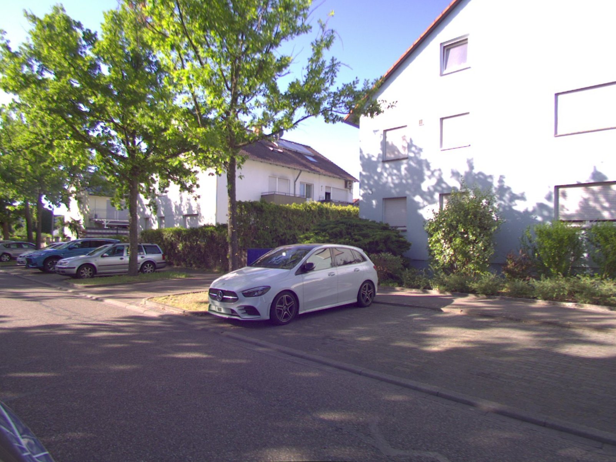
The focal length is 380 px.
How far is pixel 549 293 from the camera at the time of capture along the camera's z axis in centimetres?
918

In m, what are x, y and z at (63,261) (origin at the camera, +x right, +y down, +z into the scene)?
(-9.97, 1.21, 15.83)

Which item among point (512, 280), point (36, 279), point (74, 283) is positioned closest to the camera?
point (512, 280)

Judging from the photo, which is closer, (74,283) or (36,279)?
(74,283)

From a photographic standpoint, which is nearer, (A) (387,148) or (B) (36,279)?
(A) (387,148)

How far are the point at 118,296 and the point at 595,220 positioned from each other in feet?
46.3

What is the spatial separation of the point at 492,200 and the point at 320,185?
1905 cm

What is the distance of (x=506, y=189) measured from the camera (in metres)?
12.3

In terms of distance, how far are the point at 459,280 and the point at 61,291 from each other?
1283 centimetres

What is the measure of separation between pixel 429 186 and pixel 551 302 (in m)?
6.22

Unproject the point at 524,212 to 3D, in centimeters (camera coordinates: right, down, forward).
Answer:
(683, -56, 1200)

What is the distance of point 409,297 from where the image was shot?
1055cm

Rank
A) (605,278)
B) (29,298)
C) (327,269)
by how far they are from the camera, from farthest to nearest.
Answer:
(29,298), (605,278), (327,269)

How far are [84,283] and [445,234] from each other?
12520 mm

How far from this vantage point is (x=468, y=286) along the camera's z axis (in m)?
10.4

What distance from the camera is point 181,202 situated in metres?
26.3

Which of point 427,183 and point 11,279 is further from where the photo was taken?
point 11,279

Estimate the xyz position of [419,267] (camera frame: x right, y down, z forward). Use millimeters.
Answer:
(4211, 1341, 14352)

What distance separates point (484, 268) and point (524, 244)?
2168 millimetres

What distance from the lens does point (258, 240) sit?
60.1 feet

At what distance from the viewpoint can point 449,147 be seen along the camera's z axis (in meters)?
13.7

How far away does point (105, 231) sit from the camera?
34.1 m

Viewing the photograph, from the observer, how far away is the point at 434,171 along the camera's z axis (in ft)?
46.0
